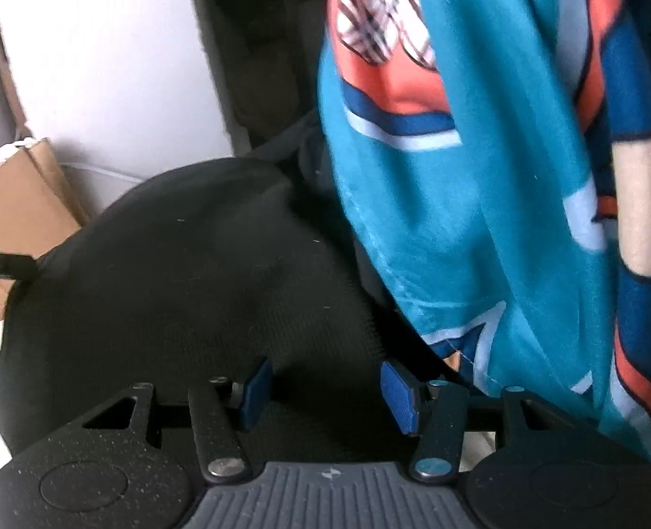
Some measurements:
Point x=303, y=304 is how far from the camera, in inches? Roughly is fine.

It's 7in away.

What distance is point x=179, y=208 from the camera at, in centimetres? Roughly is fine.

Depth: 26cm.

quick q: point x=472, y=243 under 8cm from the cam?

No

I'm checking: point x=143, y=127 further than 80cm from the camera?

No

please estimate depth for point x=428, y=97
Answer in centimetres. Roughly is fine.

Approximately 12cm.

